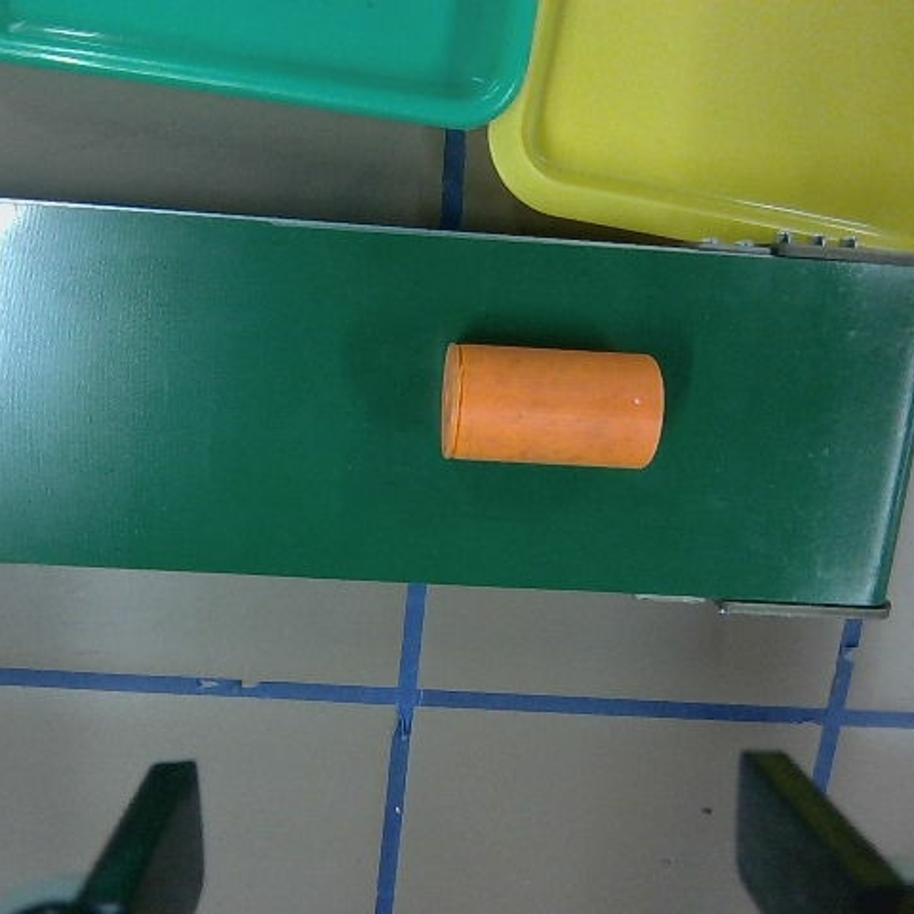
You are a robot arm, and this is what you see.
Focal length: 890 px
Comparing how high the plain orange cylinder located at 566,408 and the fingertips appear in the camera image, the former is higher.
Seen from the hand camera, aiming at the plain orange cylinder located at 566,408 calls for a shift up.
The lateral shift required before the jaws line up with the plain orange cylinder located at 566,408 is 5.1 centimetres to the right.
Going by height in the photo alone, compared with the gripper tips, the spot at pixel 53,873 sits lower.
